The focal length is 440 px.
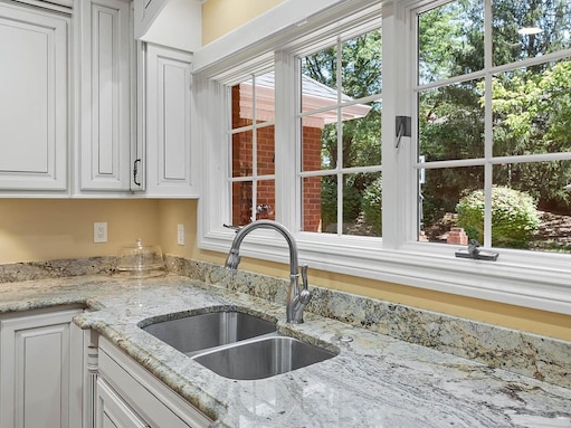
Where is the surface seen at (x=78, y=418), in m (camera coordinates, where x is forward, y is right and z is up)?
(2.00, -0.96, -0.94)

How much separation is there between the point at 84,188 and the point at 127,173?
0.82 feet

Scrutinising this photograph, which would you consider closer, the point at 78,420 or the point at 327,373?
the point at 327,373

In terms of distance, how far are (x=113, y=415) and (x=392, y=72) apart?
1.53 metres

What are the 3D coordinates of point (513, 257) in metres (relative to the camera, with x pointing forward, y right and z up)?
(1.26, 0.65, -0.12)

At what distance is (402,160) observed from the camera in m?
1.51

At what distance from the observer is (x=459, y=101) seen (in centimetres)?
142

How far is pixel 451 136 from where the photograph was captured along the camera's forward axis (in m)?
1.44

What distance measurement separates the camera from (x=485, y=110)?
1339 mm

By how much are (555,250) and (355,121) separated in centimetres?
87

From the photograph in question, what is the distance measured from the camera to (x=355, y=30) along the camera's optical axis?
172cm

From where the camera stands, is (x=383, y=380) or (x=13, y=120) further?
(x=13, y=120)

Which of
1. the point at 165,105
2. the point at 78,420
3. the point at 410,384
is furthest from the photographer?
the point at 165,105

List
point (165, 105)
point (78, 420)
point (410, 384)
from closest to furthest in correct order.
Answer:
1. point (410, 384)
2. point (78, 420)
3. point (165, 105)

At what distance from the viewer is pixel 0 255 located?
2.32 metres

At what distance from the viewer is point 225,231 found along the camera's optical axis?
7.86ft

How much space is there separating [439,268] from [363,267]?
0.29 m

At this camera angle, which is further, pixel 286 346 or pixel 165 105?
pixel 165 105

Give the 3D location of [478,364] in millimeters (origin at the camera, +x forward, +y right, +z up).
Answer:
(1201, 524, -409)

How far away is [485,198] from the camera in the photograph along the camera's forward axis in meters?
1.34

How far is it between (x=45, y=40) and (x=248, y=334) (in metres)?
1.75

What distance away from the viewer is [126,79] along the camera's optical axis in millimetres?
2370

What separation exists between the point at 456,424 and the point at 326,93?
1405 mm
